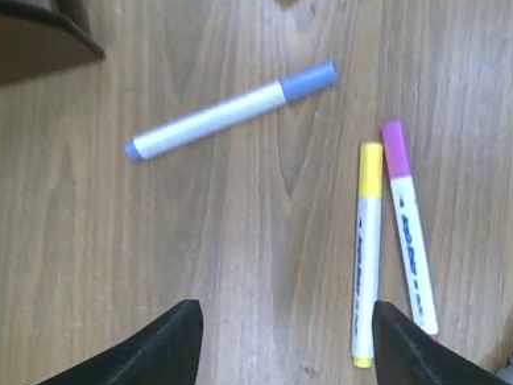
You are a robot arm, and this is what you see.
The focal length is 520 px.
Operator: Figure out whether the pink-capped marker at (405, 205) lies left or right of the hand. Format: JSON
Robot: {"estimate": "right"}
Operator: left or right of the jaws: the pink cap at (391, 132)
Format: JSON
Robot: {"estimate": "right"}
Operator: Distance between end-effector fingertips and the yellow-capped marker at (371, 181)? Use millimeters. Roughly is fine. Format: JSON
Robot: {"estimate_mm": 147}
